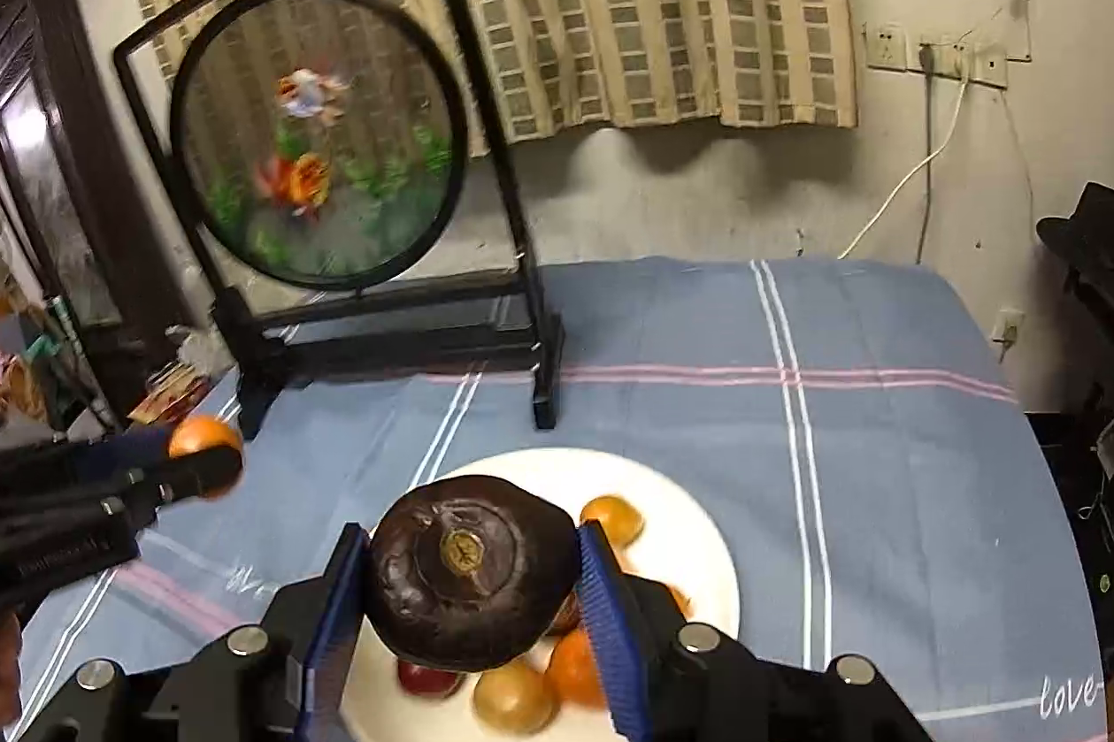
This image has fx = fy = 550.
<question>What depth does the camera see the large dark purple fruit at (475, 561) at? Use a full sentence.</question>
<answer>The large dark purple fruit at (475, 561) appears at a camera distance of 11 centimetres.</answer>
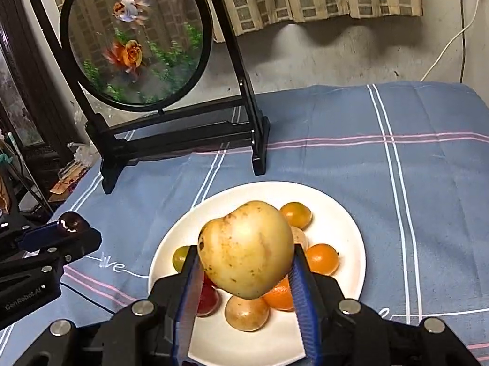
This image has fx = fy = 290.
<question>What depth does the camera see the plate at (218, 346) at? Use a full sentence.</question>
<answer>The plate at (218, 346) appears at a camera distance of 27 centimetres.</answer>
